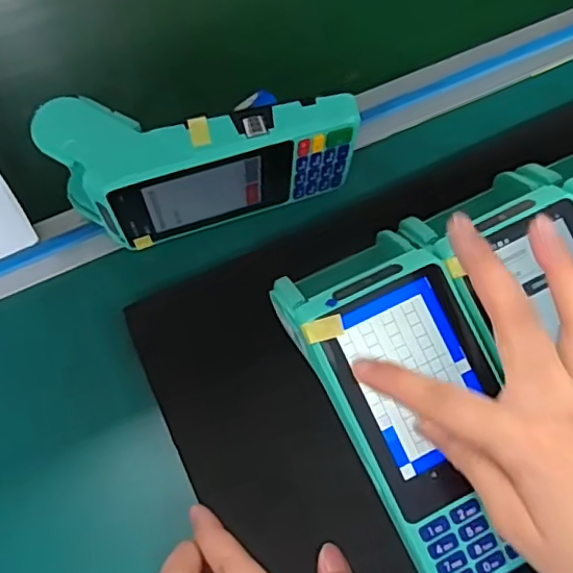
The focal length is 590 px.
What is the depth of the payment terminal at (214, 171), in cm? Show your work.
Edge pixels: (29, 131), (359, 129)
True size ~ 19.1 cm
Size in the image = sqrt((359 - 29)**2 + (131 - 129)**2) = 330 px
Distance = focal length * true size / size in the image = 590 * 19.1 / 330 = 34.1 cm
